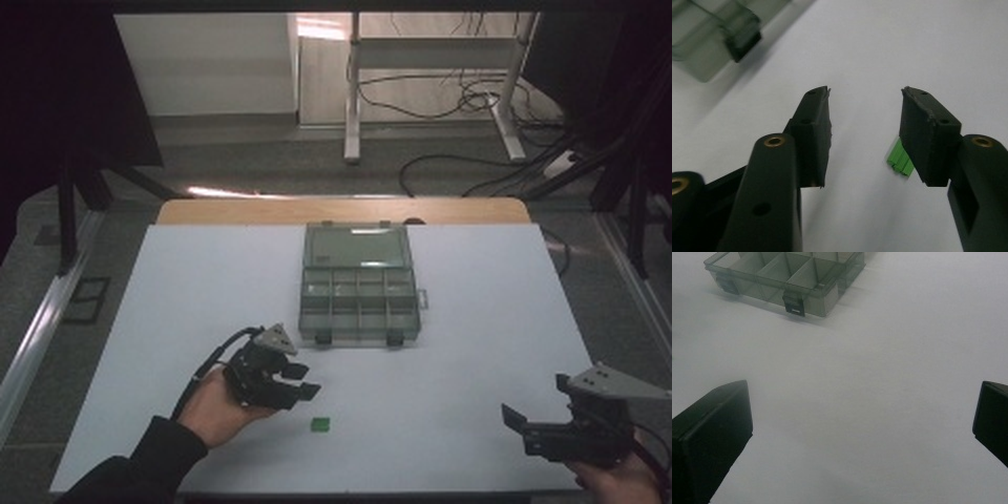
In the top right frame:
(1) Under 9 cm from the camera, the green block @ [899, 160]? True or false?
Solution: false
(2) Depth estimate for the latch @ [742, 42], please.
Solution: 14.6 cm
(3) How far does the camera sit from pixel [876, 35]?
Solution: 19.0 cm
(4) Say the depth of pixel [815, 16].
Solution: 18.8 cm
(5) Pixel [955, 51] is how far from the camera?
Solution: 19.7 cm
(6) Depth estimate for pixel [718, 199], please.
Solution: 7.1 cm
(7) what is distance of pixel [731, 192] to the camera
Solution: 7.4 cm
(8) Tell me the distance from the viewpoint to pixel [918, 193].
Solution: 15.3 cm
